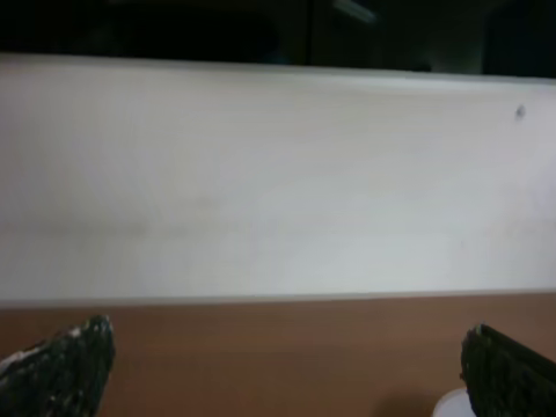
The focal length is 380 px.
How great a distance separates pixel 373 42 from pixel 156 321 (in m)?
0.56

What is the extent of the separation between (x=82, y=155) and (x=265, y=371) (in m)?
0.42

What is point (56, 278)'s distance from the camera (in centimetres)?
63.1

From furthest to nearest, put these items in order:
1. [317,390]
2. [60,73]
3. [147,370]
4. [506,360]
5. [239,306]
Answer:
[239,306] > [60,73] > [147,370] > [317,390] > [506,360]

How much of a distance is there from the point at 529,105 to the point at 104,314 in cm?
80.0

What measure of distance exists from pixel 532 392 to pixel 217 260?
1.960 ft

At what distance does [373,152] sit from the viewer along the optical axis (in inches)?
24.58

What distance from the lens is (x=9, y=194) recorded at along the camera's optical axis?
598mm

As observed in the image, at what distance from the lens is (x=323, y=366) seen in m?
0.49

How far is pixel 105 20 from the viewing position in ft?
1.84

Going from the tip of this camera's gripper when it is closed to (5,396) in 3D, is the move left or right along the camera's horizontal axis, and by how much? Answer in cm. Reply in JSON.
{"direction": "left", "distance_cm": 4.7}

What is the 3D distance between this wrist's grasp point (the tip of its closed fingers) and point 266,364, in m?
0.44

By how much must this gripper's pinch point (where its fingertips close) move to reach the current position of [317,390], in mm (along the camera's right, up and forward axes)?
(45, -185, 352)

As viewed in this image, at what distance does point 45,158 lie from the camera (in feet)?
1.94

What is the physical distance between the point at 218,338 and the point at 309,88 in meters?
0.41

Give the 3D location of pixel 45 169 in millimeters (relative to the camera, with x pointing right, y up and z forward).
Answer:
(-358, 60, 594)

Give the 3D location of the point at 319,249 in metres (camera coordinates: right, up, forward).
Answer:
(0.072, -0.072, 0.653)

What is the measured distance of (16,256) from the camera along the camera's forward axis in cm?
62.0

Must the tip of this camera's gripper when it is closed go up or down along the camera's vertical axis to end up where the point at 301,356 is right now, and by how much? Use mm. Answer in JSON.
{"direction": "down", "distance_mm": 170}

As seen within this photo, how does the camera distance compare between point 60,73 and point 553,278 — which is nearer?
point 60,73

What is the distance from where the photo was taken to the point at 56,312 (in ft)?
2.10

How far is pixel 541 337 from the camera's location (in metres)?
0.56

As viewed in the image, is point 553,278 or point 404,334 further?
point 553,278

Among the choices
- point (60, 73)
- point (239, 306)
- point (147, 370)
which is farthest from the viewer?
point (239, 306)

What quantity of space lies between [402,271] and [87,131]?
574 mm

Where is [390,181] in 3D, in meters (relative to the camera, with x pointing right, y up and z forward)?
(0.194, 0.047, 0.637)

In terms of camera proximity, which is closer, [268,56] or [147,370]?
[147,370]
